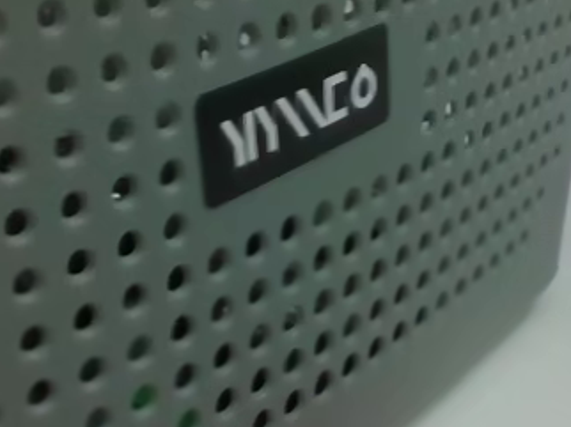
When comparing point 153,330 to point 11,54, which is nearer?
point 11,54

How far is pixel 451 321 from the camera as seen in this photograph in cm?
28.4

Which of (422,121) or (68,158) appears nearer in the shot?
(68,158)

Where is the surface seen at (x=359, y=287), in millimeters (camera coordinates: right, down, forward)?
(17, 17, 242)

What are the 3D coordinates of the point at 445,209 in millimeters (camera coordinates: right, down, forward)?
(40, -1, 266)

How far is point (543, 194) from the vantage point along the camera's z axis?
319 mm

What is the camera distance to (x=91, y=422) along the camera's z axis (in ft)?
0.618

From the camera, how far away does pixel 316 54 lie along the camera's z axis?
0.686ft

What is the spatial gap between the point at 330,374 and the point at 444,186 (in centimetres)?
5.6

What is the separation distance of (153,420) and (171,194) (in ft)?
0.143

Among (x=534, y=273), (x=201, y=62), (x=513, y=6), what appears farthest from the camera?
(x=534, y=273)

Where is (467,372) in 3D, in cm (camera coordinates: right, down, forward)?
(5.4, 4.7, 31.6)

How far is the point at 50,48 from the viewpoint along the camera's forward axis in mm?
164

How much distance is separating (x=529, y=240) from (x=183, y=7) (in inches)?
6.63

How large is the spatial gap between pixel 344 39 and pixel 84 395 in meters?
0.086

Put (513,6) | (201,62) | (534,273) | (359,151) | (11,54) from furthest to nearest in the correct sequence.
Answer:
(534,273)
(513,6)
(359,151)
(201,62)
(11,54)

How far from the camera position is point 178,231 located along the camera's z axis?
0.192 meters

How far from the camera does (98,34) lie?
0.170 m

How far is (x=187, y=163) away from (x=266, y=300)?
3.9 centimetres

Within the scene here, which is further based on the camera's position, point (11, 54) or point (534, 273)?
point (534, 273)

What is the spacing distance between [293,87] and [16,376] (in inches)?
2.93

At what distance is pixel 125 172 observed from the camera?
0.180 meters

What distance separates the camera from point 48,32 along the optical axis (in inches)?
6.42
